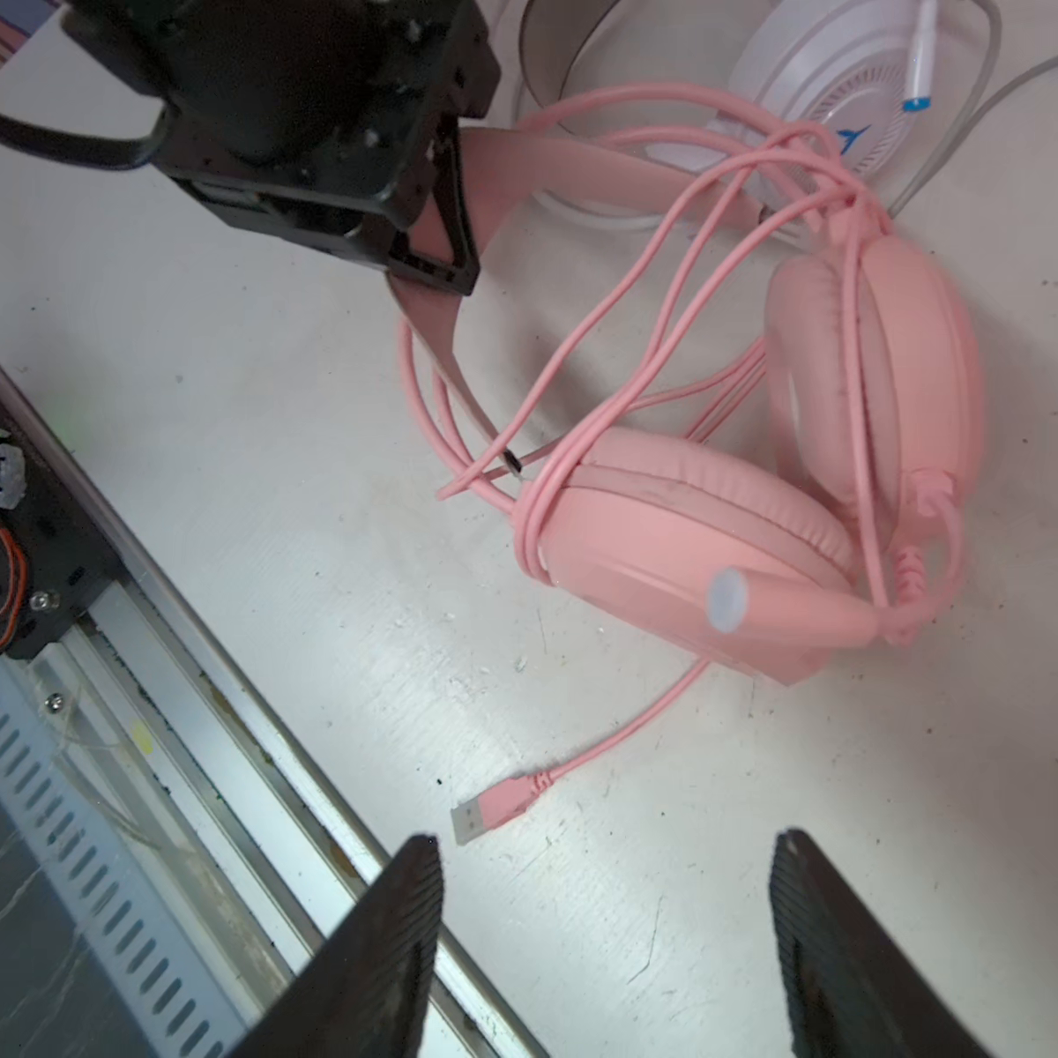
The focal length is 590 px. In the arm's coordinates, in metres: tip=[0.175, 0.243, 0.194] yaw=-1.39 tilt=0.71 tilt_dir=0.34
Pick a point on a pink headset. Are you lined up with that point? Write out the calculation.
Pink headset: pixel (709, 540)
Going straight down, the gripper lands at: (656, 741)
Offset right in the picture ~ 0.022 m
Offset up in the picture ~ 0.059 m
Picture right, in the arm's axes = (cos(yaw), sin(yaw)) = (cos(-1.39), sin(-1.39)) = (0.180, -0.984)
Picture up, in the arm's axes = (-sin(yaw), cos(yaw)) = (0.984, 0.180)
Move = offset right * picture right + offset up * picture up = 0.022 * (0.180, -0.984) + 0.059 * (0.984, 0.180) = (0.062, -0.011) m
Goal = tip + move = (0.175, 0.243) + (0.062, -0.011) = (0.237, 0.232) m
Distance to move = sqrt(0.062**2 + (-0.011)**2) = 0.063 m
Lined up (within 0.02 m)? 0.063 >= 0.02, so no
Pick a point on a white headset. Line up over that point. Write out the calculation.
White headset: pixel (810, 73)
Going straight down, the gripper lands at: (656, 741)
Offset right in the picture ~ 0.073 m
Offset up in the picture ~ 0.245 m
Picture right, in the arm's axes = (cos(yaw), sin(yaw)) = (cos(-1.39), sin(-1.39)) = (0.180, -0.984)
Picture up, in the arm's axes = (-sin(yaw), cos(yaw)) = (0.984, 0.180)
Move = offset right * picture right + offset up * picture up = 0.073 * (0.180, -0.984) + 0.245 * (0.984, 0.180) = (0.254, -0.028) m
Goal = tip + move = (0.175, 0.243) + (0.254, -0.028) = (0.429, 0.215) m
Distance to move = sqrt(0.254**2 + (-0.028)**2) = 0.256 m
Lined up to begin with (within 0.02 m)? 0.256 >= 0.02, so no
